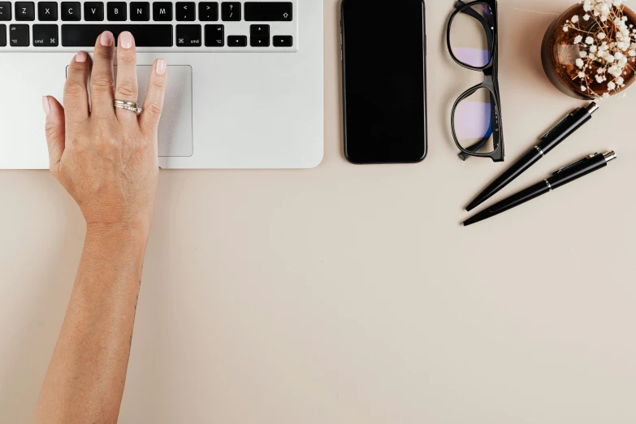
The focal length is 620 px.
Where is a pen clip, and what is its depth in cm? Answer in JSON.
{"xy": [574, 164], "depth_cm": 53.5}
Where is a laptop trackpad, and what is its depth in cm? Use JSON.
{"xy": [172, 109], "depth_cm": 51.1}
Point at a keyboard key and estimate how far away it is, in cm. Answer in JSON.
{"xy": [136, 30], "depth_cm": 50.2}
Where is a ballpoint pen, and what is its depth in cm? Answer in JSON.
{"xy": [547, 184], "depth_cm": 52.9}
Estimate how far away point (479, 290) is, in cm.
54.0
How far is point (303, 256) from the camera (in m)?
0.535
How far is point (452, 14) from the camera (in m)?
0.523
